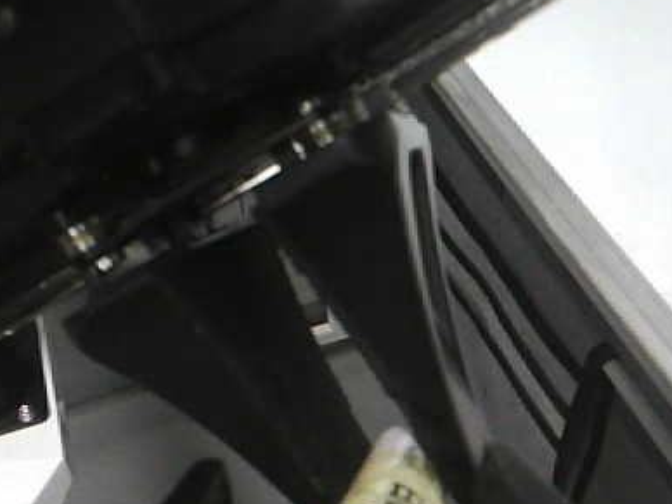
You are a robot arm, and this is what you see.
depth of the point at (584,35) ... 427 mm
the point at (99,104) camera range ... 115 mm
the point at (19,449) z-depth ... 435 mm
lens-to-point at (187,12) distance ... 116 mm
the point at (634,253) camera depth ... 364 mm
camera range to the point at (397,51) ... 135 mm
camera depth of the point at (326,238) ... 126 mm
